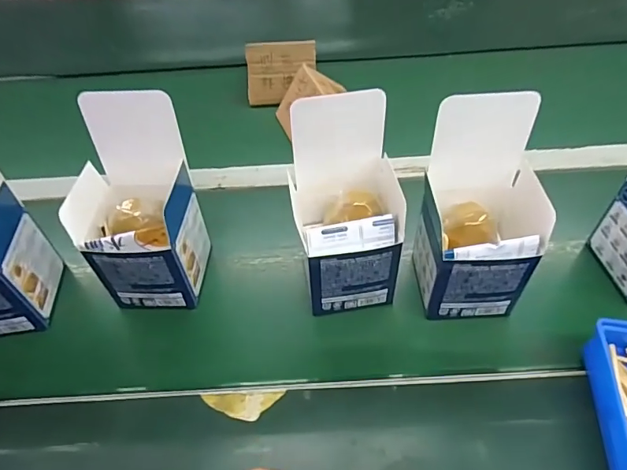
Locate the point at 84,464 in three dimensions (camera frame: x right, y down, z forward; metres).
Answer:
(-0.179, 0.179, 0.349)

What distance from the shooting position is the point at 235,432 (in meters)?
0.368

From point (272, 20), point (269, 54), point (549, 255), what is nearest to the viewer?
point (549, 255)

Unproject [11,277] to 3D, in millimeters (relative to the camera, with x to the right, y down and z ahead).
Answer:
(-263, 37, 388)

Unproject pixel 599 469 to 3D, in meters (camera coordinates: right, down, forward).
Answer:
(0.217, 0.178, 0.338)

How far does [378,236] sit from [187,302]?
19.8cm

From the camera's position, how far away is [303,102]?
13.85 inches

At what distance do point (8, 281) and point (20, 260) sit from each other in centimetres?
2.5

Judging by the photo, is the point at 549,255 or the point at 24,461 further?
the point at 549,255

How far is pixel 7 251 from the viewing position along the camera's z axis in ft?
1.266

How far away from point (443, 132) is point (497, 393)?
22.5 cm

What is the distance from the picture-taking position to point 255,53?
2.102ft

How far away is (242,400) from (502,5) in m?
0.796

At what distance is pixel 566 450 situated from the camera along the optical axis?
13.75 inches

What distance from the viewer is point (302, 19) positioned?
2.962ft

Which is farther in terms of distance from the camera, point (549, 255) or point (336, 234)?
point (549, 255)

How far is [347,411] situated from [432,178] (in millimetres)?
211

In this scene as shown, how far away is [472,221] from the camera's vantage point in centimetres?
38.2

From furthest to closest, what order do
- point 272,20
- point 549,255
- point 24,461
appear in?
1. point 272,20
2. point 549,255
3. point 24,461

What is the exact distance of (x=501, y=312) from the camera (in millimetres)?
410

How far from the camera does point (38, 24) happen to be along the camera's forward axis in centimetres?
91.2

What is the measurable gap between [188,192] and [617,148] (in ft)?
1.652

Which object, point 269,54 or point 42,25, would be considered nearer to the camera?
point 269,54
